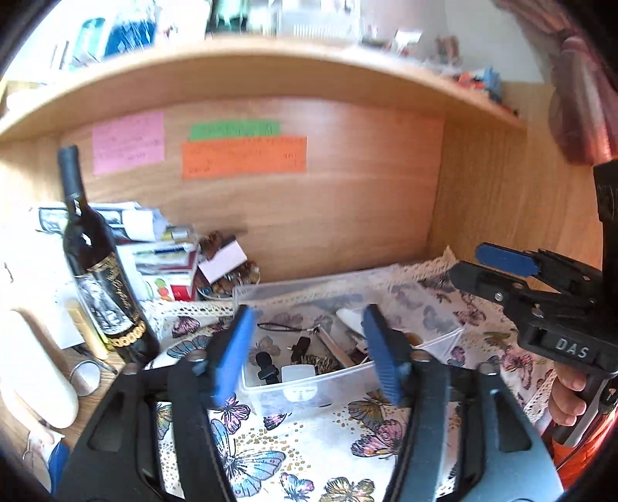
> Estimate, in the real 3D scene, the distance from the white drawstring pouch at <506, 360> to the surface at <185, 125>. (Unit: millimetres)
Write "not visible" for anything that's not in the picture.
not visible
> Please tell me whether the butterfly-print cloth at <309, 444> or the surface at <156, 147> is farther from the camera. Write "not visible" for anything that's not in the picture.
The surface at <156, 147>
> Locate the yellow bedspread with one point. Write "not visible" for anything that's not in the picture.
not visible
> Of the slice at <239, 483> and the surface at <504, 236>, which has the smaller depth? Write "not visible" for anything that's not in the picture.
not visible
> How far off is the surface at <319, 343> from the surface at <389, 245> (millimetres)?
300 mm
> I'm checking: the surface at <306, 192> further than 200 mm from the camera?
Yes
